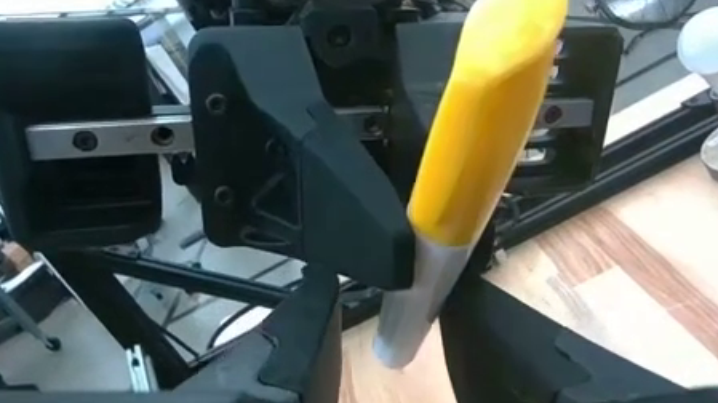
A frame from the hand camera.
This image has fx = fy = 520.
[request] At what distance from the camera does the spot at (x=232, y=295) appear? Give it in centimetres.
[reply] 58.8 centimetres
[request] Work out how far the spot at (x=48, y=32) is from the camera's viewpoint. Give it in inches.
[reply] 5.0 inches
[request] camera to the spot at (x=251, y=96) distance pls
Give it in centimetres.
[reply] 11.6 centimetres
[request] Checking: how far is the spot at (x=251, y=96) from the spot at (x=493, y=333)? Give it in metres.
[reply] 0.073 metres
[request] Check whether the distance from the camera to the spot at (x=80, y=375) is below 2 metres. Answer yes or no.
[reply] No
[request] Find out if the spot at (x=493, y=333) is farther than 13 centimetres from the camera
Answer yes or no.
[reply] No
